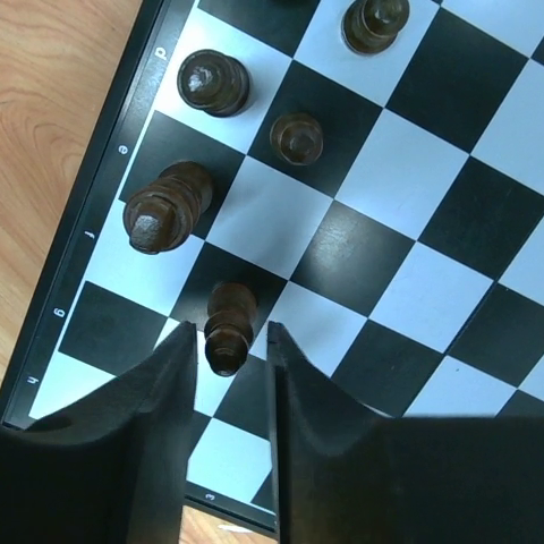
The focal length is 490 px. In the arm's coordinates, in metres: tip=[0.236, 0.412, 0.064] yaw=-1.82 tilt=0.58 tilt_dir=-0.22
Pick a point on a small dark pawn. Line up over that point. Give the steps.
Small dark pawn: at (364, 25)
Going straight down, the gripper lands at: (232, 333)
Error right in the image ≈ 0.035 m
Error up in the image ≈ 0.086 m
Image right, in the arm's axes = (cos(yaw), sin(yaw)) = (cos(-1.82), sin(-1.82)) = (-0.247, -0.969)
Image up, in the arm's axes = (-sin(yaw), cos(yaw)) = (0.969, -0.247)
Move = error right × image right + error up × image up = 0.035 × (-0.247, -0.969) + 0.086 × (0.969, -0.247) = (0.075, -0.055) m
New position = tip + move = (0.236, 0.412) + (0.075, -0.055) = (0.311, 0.357) m
Distance to move = √(0.075² + (-0.055)²) = 0.093 m
Lined up to begin with (within 0.02 m)? 0.093 ≥ 0.02, so no
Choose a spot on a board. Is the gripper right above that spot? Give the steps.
Board: at (487, 263)
Going straight down, the gripper lands at: (232, 333)
Error right in the image ≈ 0.085 m
Error up in the image ≈ 0.018 m
Image right, in the arm's axes = (cos(yaw), sin(yaw)) = (cos(-1.82), sin(-1.82)) = (-0.247, -0.969)
Image up, in the arm's axes = (-sin(yaw), cos(yaw)) = (0.969, -0.247)
Move = error right × image right + error up × image up = 0.085 × (-0.247, -0.969) + 0.018 × (0.969, -0.247) = (-0.004, -0.087) m
New position = tip + move = (0.236, 0.412) + (-0.004, -0.087) = (0.232, 0.325) m
Distance to move = √((-0.004)² + (-0.087)²) = 0.087 m
Lined up (within 0.02 m)? 0.087 ≥ 0.02, so no
